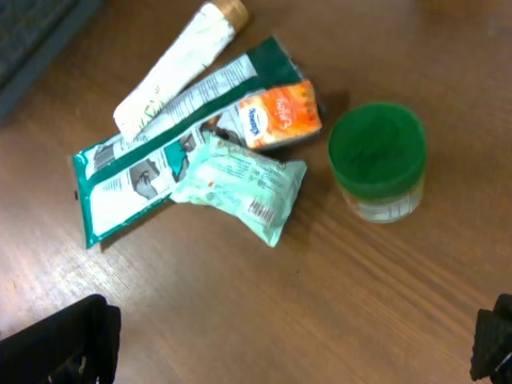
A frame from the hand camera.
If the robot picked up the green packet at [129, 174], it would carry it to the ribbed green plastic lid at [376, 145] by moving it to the right in the frame.
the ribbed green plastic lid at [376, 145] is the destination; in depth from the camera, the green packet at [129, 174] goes closer
